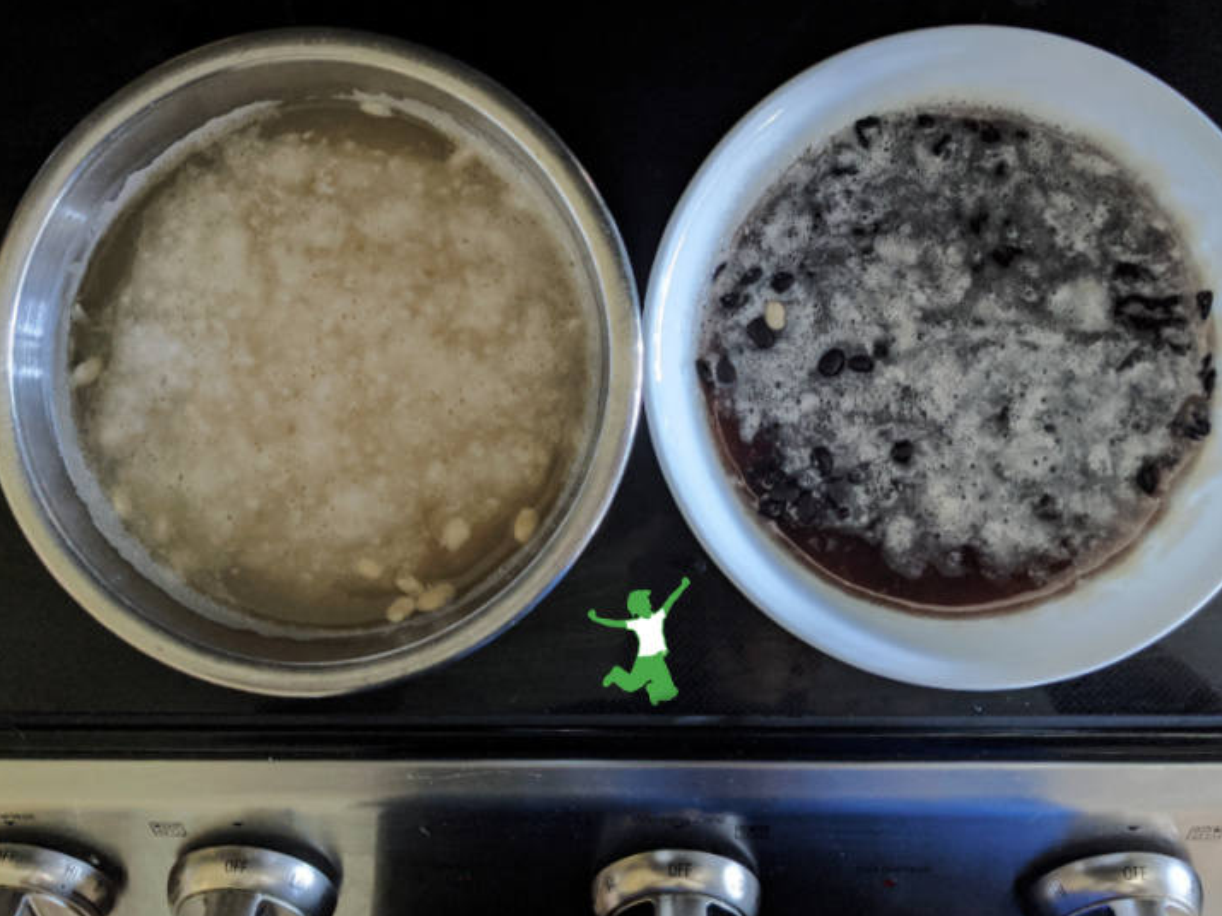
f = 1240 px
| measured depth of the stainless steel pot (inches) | 18 |
